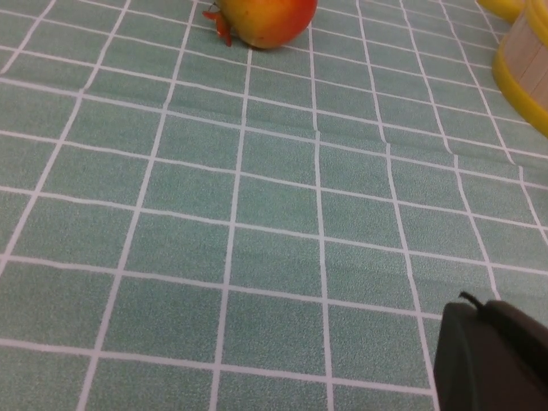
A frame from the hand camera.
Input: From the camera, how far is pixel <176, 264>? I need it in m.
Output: It's about 0.237 meters away.
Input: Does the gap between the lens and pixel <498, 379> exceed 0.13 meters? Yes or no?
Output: no
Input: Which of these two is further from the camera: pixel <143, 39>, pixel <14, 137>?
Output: Pixel <143, 39> lies farther out.
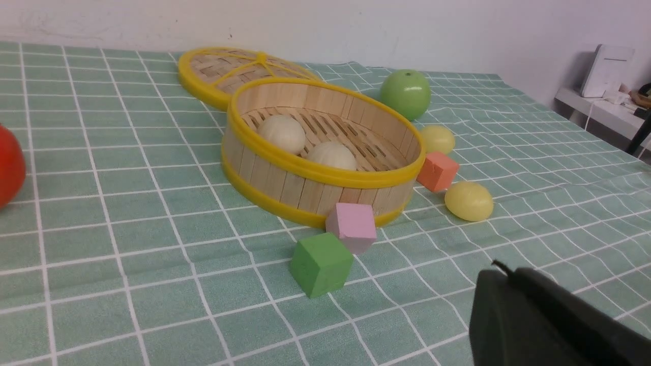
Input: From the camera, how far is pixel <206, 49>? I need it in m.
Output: It's about 0.704 meters away.
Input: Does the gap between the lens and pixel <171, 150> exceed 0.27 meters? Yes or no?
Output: yes
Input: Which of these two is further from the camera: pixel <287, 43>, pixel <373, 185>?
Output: Pixel <287, 43> lies farther out.
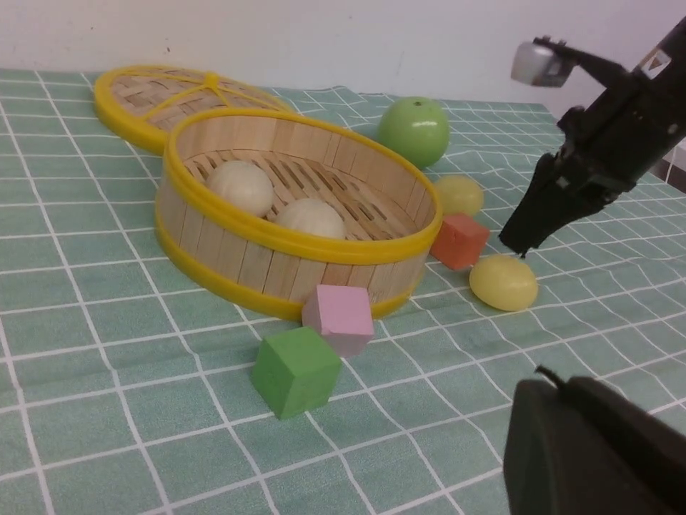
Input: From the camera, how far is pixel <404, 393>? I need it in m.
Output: It's about 0.410 meters away.
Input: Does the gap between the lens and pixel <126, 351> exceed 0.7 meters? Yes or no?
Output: no
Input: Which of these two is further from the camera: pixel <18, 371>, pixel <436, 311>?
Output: Pixel <436, 311> lies farther out.
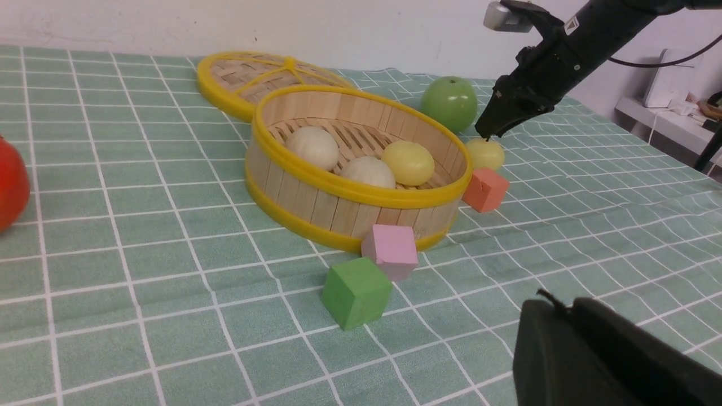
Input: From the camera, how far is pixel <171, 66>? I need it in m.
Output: It's about 0.671 meters away.
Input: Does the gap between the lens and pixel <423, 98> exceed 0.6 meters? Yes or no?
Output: yes
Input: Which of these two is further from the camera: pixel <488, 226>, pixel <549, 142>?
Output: Pixel <549, 142> lies farther out.
